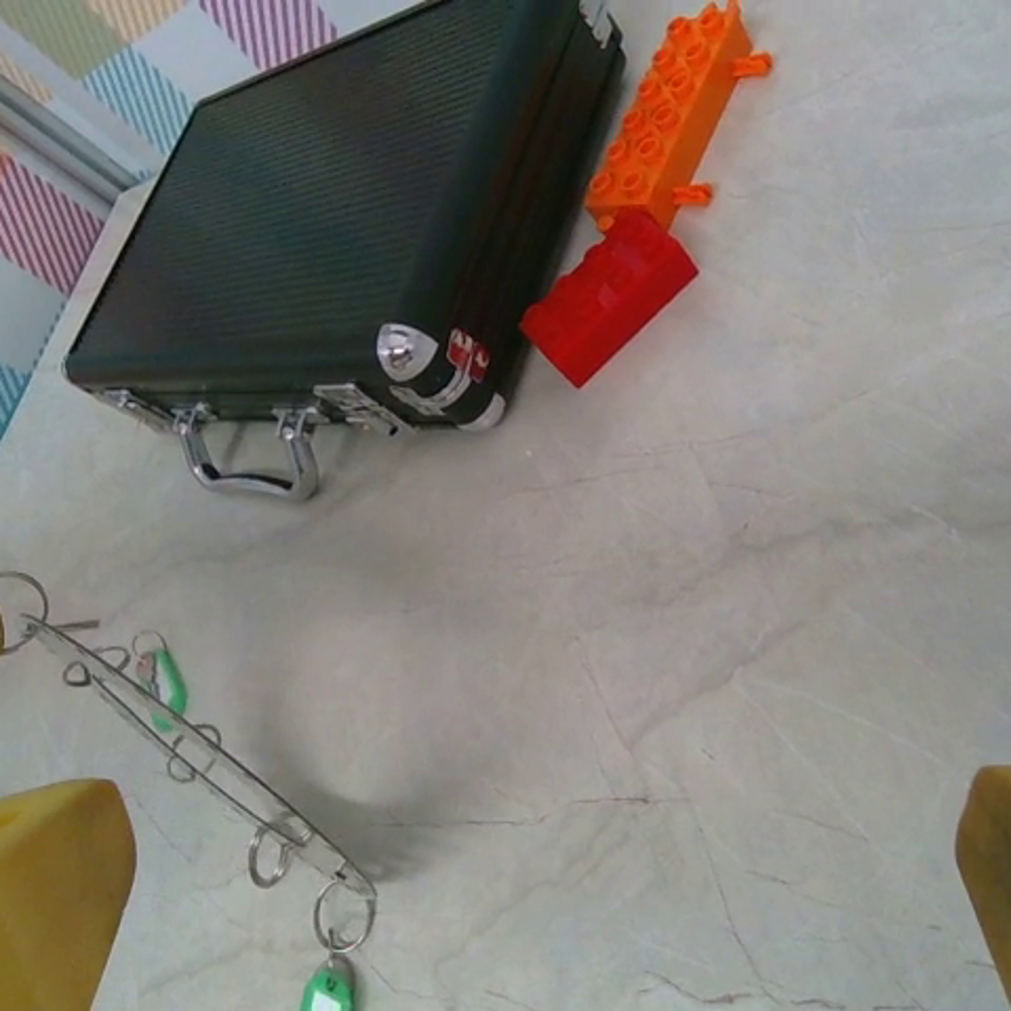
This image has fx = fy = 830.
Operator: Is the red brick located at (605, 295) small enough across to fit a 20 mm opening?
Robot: No.
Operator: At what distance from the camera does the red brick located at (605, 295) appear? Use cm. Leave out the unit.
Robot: 31.0
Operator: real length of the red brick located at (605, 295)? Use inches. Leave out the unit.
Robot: 2.5
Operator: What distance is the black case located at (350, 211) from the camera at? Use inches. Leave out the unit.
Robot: 13.7
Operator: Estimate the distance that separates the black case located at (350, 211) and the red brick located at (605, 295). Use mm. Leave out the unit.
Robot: 120
